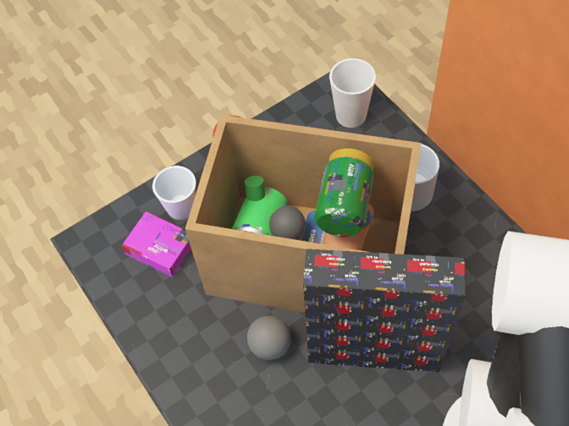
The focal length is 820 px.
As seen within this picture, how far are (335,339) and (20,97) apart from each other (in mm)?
1574

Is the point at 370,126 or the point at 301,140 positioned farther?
the point at 370,126

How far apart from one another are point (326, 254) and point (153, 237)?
411 millimetres

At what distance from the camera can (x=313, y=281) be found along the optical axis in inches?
40.14

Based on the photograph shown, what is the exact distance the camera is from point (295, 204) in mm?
1397

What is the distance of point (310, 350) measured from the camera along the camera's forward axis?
1.212 meters

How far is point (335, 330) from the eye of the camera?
3.722 ft

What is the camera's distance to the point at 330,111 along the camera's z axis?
1.500 metres

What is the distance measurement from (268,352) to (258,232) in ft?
0.601

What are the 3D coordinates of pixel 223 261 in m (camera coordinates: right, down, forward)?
(-0.090, 0.071, 1.203)

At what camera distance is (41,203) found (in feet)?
7.215

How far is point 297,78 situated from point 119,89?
51.9 cm

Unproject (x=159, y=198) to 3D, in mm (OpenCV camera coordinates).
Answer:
(-204, -24, 1335)

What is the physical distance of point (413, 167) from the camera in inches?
46.02

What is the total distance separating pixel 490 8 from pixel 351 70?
32.0 centimetres

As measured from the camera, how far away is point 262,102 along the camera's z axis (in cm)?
233.3

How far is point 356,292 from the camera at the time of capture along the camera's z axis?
40.18 inches

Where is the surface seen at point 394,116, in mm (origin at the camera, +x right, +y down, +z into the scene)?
(197, -175, 1487)

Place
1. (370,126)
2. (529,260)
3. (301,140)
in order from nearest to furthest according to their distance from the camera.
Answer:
(529,260), (301,140), (370,126)

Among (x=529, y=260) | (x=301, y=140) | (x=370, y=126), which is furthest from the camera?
(x=370, y=126)

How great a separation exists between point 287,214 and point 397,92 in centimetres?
117.8
